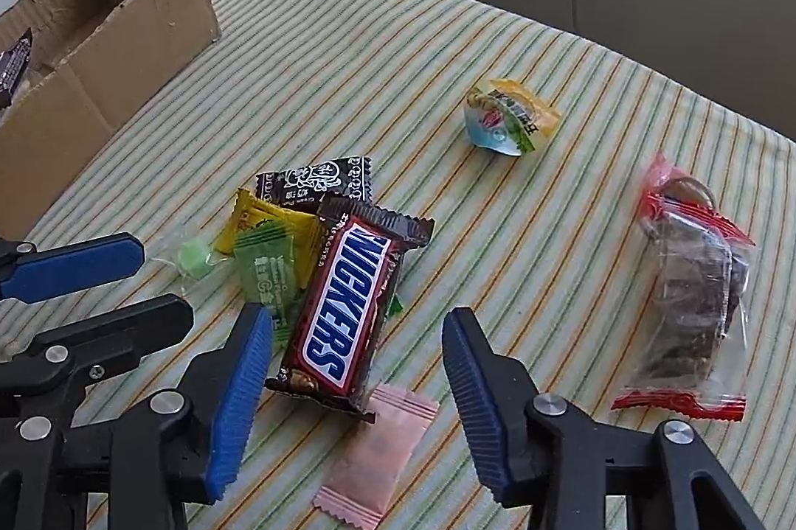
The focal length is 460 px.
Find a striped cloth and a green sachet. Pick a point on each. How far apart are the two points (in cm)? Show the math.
Striped cloth: pixel (331, 60), depth ≈ 23.5 cm
Green sachet: pixel (265, 266), depth ≈ 16.3 cm
Offset in the image plane ≈ 10.1 cm
Depth offset = 23.5 − 16.3 = 7.2 cm
Straight-line distance = √(offset in the image plane² + depth offset²) = √(10.1² + 7.2²) = 12.4 cm
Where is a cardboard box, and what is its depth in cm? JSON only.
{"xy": [122, 17], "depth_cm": 19.8}
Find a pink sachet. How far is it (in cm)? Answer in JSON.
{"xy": [355, 492], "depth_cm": 12.0}
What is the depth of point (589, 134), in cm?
18.4
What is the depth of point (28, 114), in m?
0.17
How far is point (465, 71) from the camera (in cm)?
21.5
